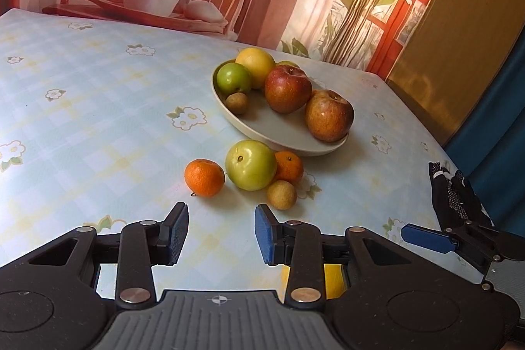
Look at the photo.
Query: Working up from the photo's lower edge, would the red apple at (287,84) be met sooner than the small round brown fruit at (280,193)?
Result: no
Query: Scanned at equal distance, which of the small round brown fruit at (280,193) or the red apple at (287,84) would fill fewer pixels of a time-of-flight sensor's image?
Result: the small round brown fruit
